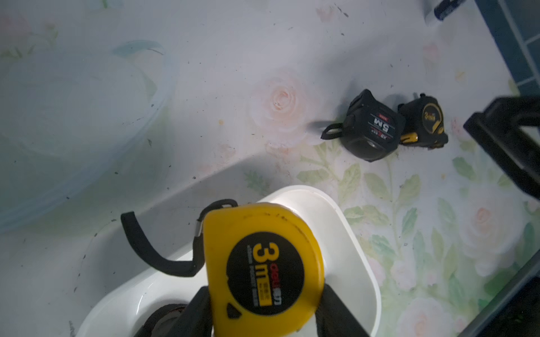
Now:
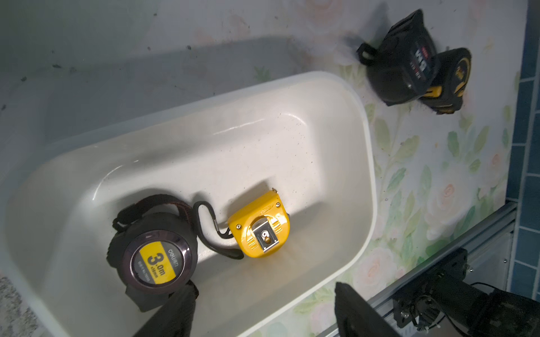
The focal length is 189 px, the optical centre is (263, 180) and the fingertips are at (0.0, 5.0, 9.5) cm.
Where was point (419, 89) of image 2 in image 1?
[388, 147]
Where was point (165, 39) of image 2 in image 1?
[178, 178]
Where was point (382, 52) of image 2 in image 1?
[346, 127]
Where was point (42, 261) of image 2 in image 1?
out of view
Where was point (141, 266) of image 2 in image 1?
out of view
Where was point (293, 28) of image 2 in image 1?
[268, 135]
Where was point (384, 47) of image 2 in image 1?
[346, 124]
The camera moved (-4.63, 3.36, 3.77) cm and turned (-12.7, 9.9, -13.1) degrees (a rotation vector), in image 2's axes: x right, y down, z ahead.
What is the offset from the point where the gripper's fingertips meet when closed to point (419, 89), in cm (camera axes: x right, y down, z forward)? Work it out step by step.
In image 1: (388, 147)
Lens distortion: small
Corrected for the turn = (388, 147) rotated by (12.7, -9.9, 13.1) degrees = (358, 132)
Parallax in x = 358 - 419 = -61 px
Pixels from centre = 358 - 263 = 95 px
Depth = (focal length · move right - pixels from centre · move ahead) / parallax = (189 · (-4.63) - 95 · 3.77) / (-61) = (-875.07 - 358.15) / (-61) = -1233.22 / (-61) = 20.2 cm
Right of the camera ≈ 16.7 cm
Down from the camera ≈ -9.2 cm
Offset = (right, down, depth) - fingertips = (16.7, -9.2, 20.2) - (0.0, 5.0, 9.5) = (16.7, -14.2, 10.7) cm
Would closing now pinch that exact spot? no
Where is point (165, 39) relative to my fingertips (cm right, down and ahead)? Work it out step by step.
In image 1: (178, 178)
Lens distortion: small, but non-square pixels can throw off triangulation
Estimated depth ≈ 15.1 cm
Right of the camera ≈ -7.9 cm
Down from the camera ≈ -10.6 cm
Offset = (right, down, depth) - fingertips = (-7.9, -10.6, 15.1) - (0.0, 5.0, 9.5) = (-7.9, -15.6, 5.6) cm
Would closing now pinch that exact spot? no
